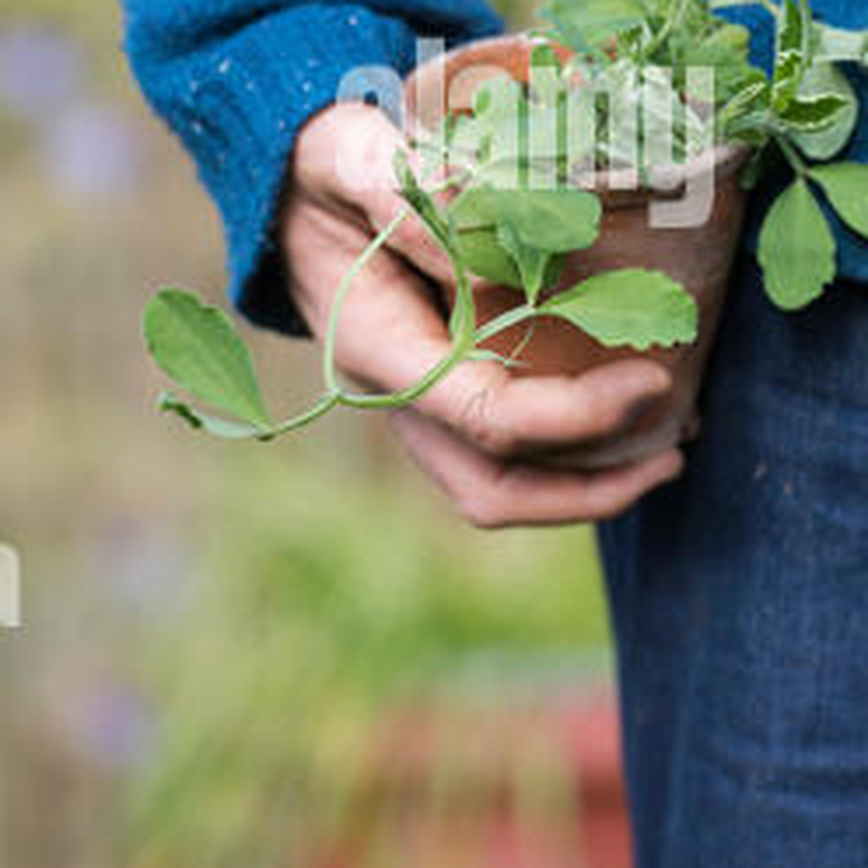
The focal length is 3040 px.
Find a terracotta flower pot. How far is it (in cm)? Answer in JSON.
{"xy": [610, 250], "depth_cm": 78.2}
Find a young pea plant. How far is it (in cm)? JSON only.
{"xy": [614, 127], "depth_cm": 76.3}
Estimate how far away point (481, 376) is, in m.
0.792
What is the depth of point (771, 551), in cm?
83.8
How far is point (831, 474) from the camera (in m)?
0.821
